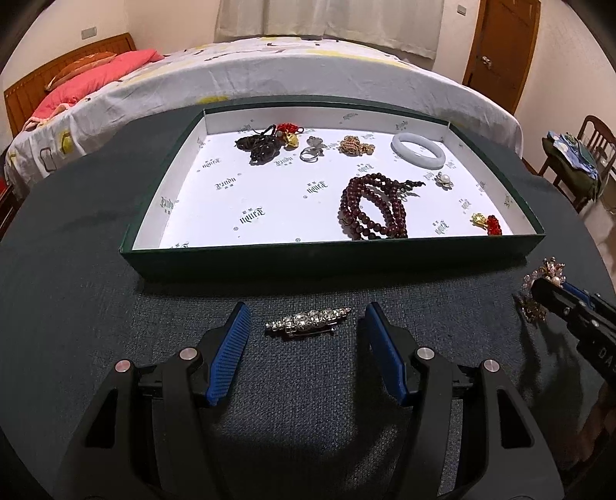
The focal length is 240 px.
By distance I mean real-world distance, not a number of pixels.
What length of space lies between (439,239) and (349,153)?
147 mm

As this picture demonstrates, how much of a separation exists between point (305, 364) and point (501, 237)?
15.0 centimetres

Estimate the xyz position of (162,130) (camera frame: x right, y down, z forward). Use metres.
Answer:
(-0.227, -0.184, 0.285)

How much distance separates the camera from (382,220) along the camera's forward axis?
6.74 inches

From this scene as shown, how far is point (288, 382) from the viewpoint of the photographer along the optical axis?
0.10 m

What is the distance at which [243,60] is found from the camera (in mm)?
368

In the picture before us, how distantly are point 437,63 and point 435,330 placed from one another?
7.250 ft

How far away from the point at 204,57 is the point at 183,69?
250 mm

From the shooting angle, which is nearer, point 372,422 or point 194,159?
point 372,422

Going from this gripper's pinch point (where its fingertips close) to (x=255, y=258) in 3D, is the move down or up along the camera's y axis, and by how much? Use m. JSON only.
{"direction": "up", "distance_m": 0.030}

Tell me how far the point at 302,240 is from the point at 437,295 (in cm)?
9.7

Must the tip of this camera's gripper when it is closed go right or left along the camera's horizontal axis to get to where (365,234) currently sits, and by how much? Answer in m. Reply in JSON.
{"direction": "right", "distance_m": 0.038}

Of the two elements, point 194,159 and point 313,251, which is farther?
point 194,159

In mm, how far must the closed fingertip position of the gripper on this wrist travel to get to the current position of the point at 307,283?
16

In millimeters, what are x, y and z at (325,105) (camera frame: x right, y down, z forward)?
(20, -167, 242)

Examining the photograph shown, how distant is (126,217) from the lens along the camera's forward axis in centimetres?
16.2

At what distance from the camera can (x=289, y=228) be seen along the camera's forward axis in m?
0.16

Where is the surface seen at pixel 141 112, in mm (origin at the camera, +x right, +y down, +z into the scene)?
(-400, -325, 394)

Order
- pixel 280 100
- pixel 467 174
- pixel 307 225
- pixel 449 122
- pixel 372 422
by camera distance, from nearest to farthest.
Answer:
pixel 372 422 → pixel 307 225 → pixel 467 174 → pixel 449 122 → pixel 280 100

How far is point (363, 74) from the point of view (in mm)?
385

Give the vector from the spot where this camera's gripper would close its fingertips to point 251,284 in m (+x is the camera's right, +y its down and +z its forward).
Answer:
(-0.033, -0.014, 0.004)

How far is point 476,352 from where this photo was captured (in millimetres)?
111

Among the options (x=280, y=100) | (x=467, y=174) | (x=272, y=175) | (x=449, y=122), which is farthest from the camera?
(x=280, y=100)

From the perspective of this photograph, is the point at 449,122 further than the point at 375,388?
Yes

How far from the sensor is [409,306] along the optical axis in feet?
0.43

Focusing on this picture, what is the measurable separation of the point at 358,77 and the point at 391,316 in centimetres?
47.5

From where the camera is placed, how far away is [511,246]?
0.447 ft
